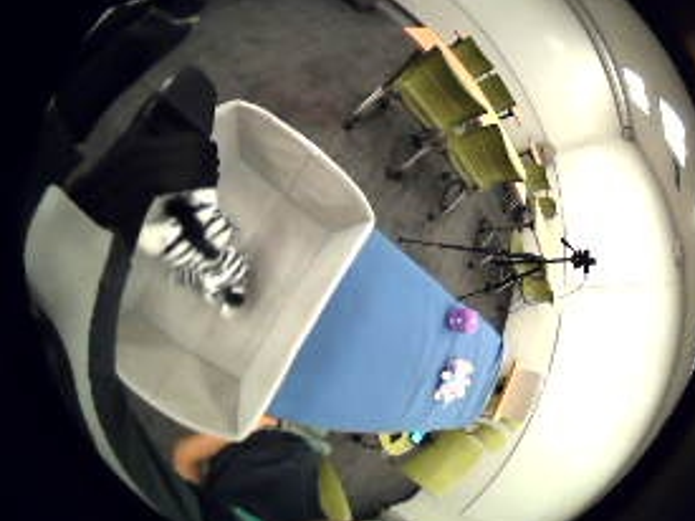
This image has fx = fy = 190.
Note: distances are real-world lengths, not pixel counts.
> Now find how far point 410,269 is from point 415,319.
about 120 mm
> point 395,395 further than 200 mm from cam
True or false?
true
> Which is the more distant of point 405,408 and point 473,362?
point 473,362
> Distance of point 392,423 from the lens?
about 372 mm
